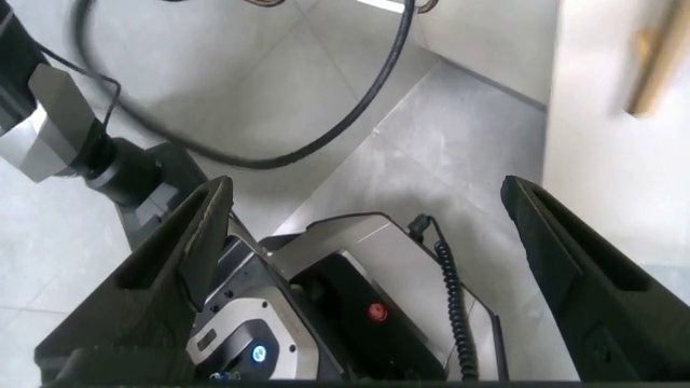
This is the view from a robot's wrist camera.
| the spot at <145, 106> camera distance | 60.4 cm |
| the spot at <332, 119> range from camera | 84.7 cm |
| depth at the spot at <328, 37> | 69.7 cm |
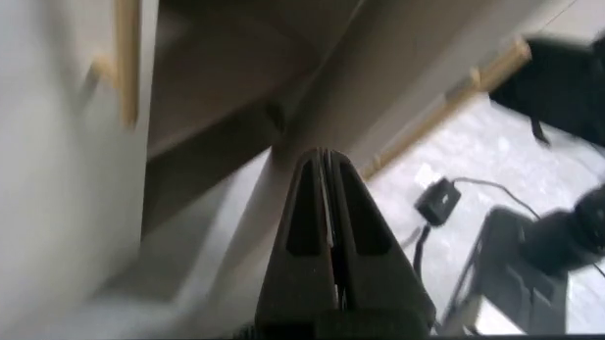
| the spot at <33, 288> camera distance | 34.6 cm |
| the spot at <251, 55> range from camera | 49.9 cm |
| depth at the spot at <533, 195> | 148.5 cm |
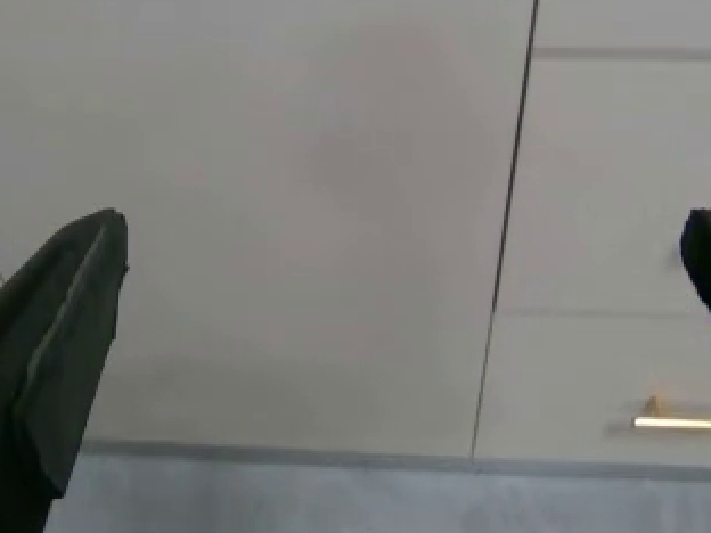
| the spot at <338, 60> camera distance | 43.6 cm |
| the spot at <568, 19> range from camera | 40.9 cm |
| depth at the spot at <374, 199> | 51.4 cm |
